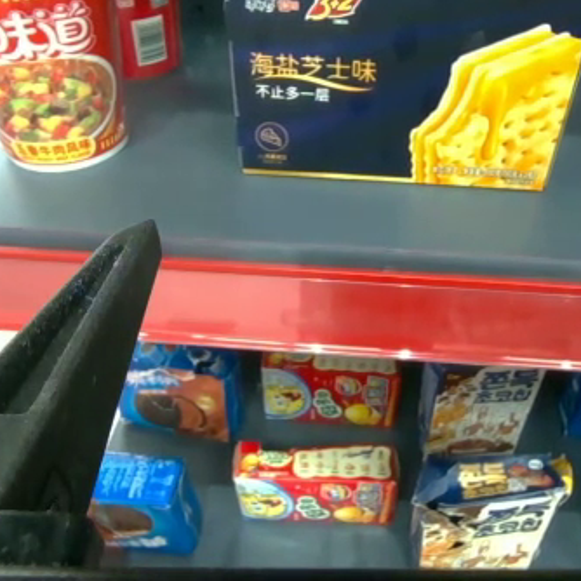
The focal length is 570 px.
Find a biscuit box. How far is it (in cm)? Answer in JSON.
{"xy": [407, 53], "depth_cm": 24.2}
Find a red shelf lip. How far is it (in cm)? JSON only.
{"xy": [256, 305], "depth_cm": 24.4}
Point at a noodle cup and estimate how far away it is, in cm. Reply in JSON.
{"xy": [20, 7], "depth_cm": 23.5}
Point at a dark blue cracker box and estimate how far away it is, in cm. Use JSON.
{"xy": [145, 510], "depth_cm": 47.7}
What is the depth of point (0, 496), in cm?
6.6
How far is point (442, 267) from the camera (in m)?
0.24
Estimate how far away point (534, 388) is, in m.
0.53
